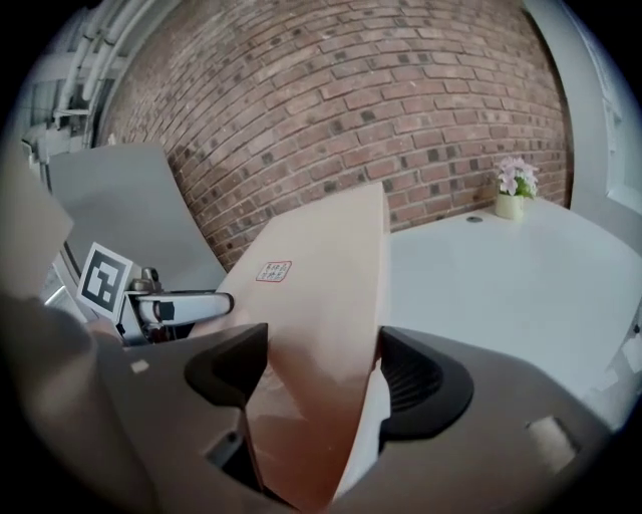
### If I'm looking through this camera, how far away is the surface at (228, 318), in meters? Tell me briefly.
The surface at (228, 318) has a depth from the camera of 0.129 meters.

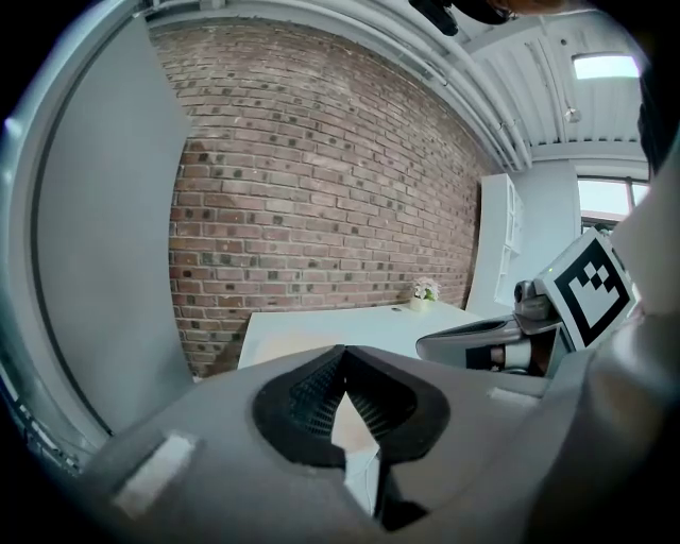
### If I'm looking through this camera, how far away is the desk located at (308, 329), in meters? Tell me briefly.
The desk located at (308, 329) has a depth from the camera of 0.588 meters.

